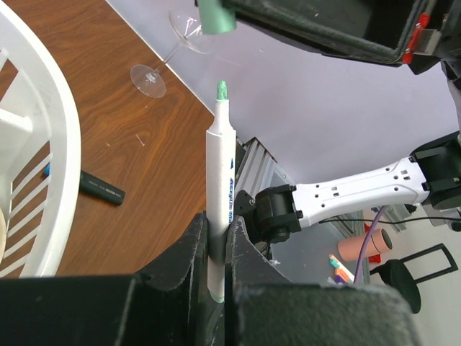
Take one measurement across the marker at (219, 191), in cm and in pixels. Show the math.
Real span ≈ 1.2 cm
Edge pixels: (206, 191), (233, 191)
Apparent span = 233 - 206 = 27 px
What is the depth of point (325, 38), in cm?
10.9
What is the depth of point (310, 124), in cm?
70.0
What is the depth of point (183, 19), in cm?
48.3
